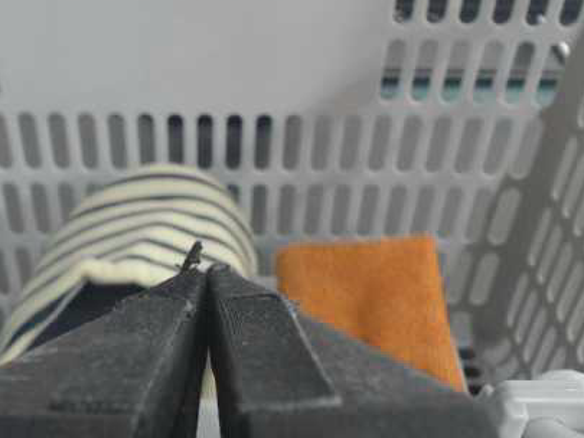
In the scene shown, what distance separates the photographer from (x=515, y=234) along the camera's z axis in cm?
52.0

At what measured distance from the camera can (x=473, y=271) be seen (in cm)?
53.5

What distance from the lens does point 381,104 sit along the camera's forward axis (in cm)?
45.2

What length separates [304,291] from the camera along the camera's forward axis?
433 millimetres

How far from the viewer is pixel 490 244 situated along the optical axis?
1.720 feet

